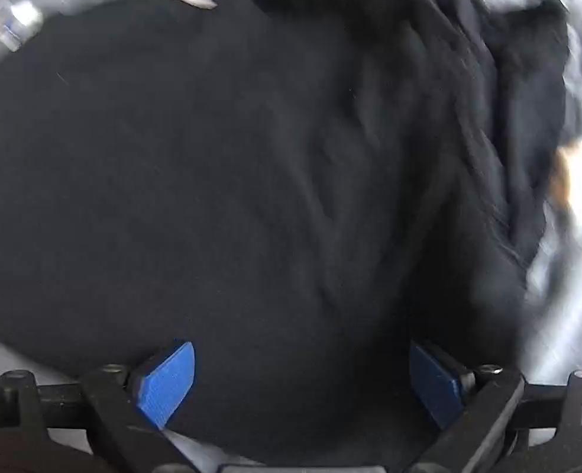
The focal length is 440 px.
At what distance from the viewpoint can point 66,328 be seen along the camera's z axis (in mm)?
179

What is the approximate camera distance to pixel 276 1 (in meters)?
0.309

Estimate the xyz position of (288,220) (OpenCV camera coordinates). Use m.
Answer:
(-0.001, -0.007, 0.194)

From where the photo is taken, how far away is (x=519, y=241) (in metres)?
0.158

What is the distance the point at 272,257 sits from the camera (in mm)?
187

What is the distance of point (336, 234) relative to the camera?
0.186 metres

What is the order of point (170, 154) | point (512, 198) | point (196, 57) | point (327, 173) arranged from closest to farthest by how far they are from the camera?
point (512, 198), point (327, 173), point (170, 154), point (196, 57)

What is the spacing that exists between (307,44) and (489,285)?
211mm

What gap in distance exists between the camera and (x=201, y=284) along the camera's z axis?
0.185m

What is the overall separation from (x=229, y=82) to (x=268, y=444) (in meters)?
0.216

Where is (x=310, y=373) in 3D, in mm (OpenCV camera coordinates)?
(7, 50, 156)

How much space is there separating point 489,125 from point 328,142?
8.1cm

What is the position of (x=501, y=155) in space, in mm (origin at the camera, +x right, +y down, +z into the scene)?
(96, -37, 183)

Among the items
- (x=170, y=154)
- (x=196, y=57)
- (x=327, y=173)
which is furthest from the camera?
(x=196, y=57)

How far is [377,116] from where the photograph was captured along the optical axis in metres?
0.220

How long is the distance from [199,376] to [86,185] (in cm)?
14.3

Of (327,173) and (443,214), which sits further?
(327,173)

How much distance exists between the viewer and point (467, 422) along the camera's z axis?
0.070 m

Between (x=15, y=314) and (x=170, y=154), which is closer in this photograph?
(x=15, y=314)

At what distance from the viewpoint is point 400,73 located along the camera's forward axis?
0.220 metres

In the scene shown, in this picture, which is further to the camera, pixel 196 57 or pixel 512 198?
pixel 196 57

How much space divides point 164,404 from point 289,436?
2.26 inches

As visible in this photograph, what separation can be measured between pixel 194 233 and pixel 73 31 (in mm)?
326
